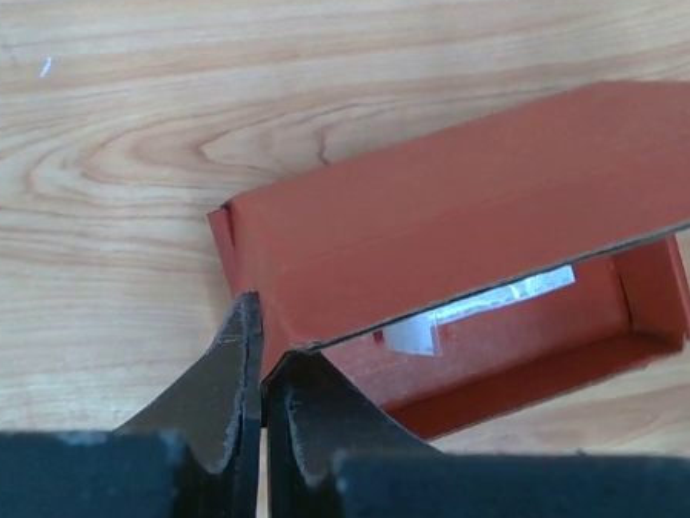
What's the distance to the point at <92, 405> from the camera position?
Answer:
Maybe 20.2cm.
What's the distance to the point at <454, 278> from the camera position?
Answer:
Maybe 10.5cm.
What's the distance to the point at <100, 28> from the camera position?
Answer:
Maybe 21.0cm.
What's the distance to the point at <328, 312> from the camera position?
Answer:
Maybe 10.1cm.
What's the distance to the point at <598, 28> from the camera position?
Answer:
Maybe 24.2cm.
